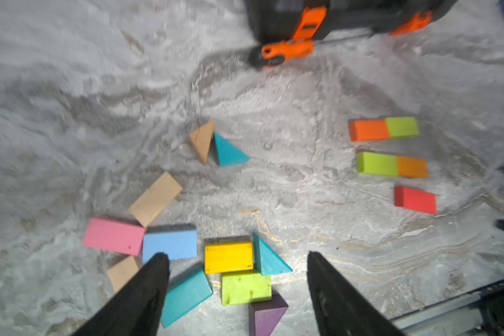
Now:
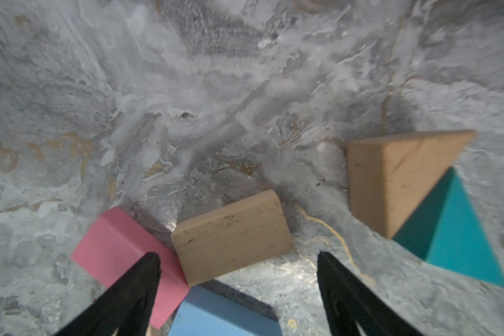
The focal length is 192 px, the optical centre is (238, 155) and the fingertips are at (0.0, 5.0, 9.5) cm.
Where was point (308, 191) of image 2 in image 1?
[183, 166]
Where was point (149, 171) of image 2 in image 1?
[109, 192]
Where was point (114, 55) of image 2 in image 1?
[74, 151]
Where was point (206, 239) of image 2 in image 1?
[144, 202]
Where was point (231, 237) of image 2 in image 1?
[154, 196]
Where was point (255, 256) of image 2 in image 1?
[167, 198]
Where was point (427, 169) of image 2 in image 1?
[206, 136]
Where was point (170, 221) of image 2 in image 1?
[127, 210]
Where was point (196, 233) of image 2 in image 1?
[140, 202]
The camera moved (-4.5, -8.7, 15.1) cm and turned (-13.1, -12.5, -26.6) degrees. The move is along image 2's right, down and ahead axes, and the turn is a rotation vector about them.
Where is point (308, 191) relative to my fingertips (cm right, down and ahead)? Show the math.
Match in image 1: (183, 166)
Lens distortion: small
Without the rotation = (183, 166) rotated by (13.1, 12.5, 26.6) degrees = (235, 107)
Shift in y = 107 − 191 = -84 px
Pixels from centre = 107 − 155 = -48 px
Depth = (focal length × move down − pixels from centre × move ahead) / shift = (192 × (-8.7) − (-48) × 15.1) / (-84) = (-1670.4 − (-724.8)) / (-84) = -945.6 / (-84) = 11.3 cm
Right of the camera = (x − centre x) × depth / focal length = (308 − 238) × 11.3 / 192 = 4.1 cm
Down from the camera = (y − centre y) × depth / focal length = (191 − 155) × 11.3 / 192 = 2.1 cm
Offset = (right, down, depth) − fingertips = (4.1, 2.1, 11.3) − (0.0, 5.0, 9.5) = (4.1, -2.9, 1.8) cm
Between the fingers? no
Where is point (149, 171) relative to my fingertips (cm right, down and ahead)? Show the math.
Match in image 1: (109, 192)
Lens distortion: small
Without the rotation = (109, 192) rotated by (13.1, 12.5, 26.6) degrees = (167, 101)
Shift in y = 101 − 171 = -70 px
Pixels from centre = 101 − 155 = -54 px
Depth = (focal length × move down − pixels from centre × move ahead) / shift = (192 × (-8.7) − (-54) × 15.1) / (-70) = (-1670.4 − (-815.4)) / (-70) = -855 / (-70) = 12.2 cm
Right of the camera = (x − centre x) × depth / focal length = (149 − 238) × 12.2 / 192 = -5.7 cm
Down from the camera = (y − centre y) × depth / focal length = (171 − 155) × 12.2 / 192 = 1.0 cm
Offset = (right, down, depth) − fingertips = (-5.7, 1.0, 12.2) − (0.0, 5.0, 9.5) = (-5.7, -4.0, 2.7) cm
Between the fingers? no
